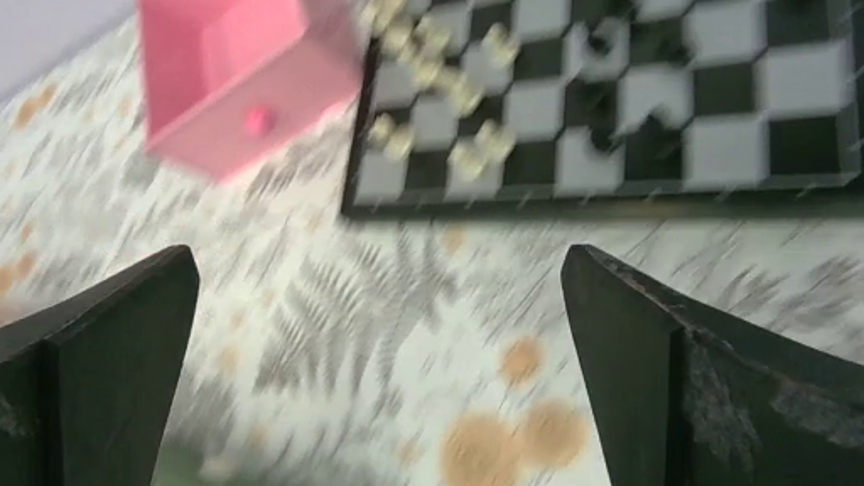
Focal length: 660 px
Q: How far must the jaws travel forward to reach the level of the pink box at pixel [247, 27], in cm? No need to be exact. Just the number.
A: 38
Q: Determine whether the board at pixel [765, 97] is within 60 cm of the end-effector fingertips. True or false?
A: true
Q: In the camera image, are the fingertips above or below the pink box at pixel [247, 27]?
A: below
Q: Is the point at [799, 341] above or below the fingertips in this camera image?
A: below
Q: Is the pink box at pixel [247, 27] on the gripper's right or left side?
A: left
